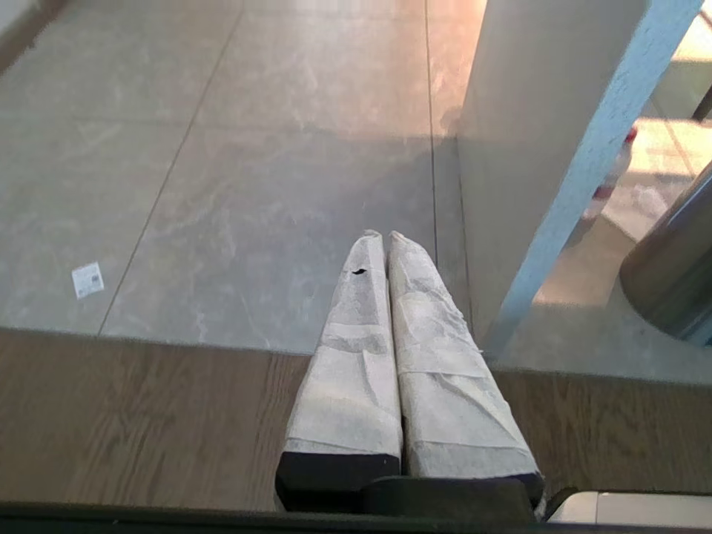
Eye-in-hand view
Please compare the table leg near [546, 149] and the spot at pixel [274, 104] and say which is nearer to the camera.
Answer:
Of the spot at pixel [274, 104] and the table leg near [546, 149], the one nearer the lens is the table leg near [546, 149].
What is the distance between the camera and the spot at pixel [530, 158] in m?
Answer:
The range from the camera to the spot at pixel [530, 158] is 0.62 m.
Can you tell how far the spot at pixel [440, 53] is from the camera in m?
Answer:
Judging by eye, the spot at pixel [440, 53] is 1.46 m from the camera.
